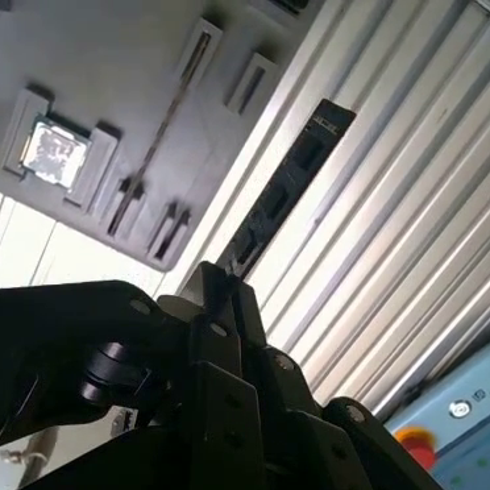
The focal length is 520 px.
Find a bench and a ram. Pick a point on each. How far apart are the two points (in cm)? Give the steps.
Bench: at (415, 198), depth ≈ 36.0 cm
Ram: at (289, 178), depth ≈ 13.9 cm
Offset in the image plane ≈ 13.3 cm
Depth offset = 36.0 - 13.9 = 22.1 cm
Total distance = √(offset in the image plane² + depth offset²) = √(13.3² + 22.1²) = 25.8 cm
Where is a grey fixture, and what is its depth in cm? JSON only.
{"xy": [111, 74], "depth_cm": 31.8}
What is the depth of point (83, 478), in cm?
7.3
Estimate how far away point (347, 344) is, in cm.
41.8
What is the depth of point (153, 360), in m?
0.108
